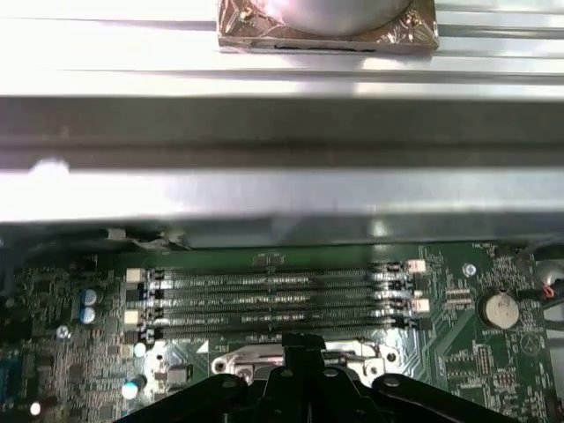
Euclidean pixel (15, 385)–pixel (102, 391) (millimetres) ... 44
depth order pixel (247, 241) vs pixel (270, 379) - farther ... pixel (247, 241)
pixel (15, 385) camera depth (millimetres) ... 180
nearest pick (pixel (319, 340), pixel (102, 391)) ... pixel (319, 340)
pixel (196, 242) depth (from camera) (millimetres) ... 197
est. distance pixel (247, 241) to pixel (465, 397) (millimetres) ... 154
